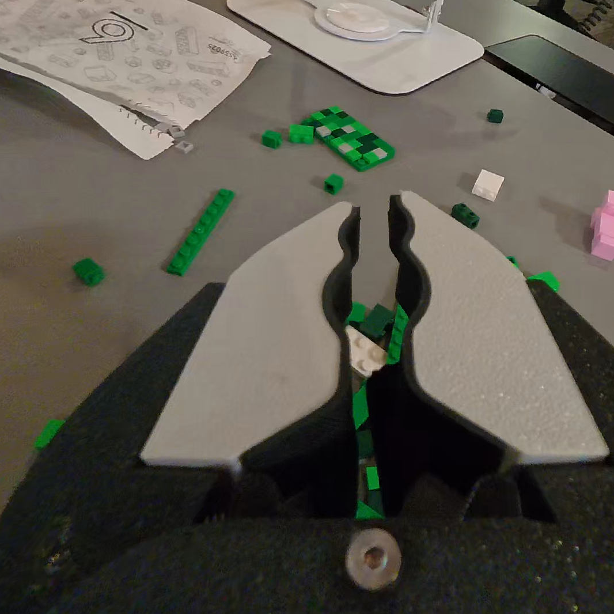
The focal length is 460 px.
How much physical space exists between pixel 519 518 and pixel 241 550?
33 millimetres

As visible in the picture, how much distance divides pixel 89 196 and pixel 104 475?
23.7cm

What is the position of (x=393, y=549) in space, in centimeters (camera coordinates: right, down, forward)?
(1.0, 2.6, 5.5)

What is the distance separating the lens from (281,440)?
0.071 meters

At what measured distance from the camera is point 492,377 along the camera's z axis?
7.3 centimetres

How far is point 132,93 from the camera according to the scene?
0.324 m

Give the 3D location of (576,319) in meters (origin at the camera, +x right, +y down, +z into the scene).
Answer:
(0.050, 0.002, 0.080)

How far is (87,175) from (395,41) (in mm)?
301

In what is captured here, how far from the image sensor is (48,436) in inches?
7.49

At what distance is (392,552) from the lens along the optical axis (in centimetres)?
5.5

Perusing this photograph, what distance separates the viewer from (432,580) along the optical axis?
0.169 feet

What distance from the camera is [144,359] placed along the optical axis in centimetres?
8.6

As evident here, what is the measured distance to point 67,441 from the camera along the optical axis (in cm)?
7.6

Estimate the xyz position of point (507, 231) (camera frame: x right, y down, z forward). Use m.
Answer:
(0.126, -0.048, 0.268)

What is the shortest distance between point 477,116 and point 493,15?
24.3 centimetres

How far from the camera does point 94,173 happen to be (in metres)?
0.285
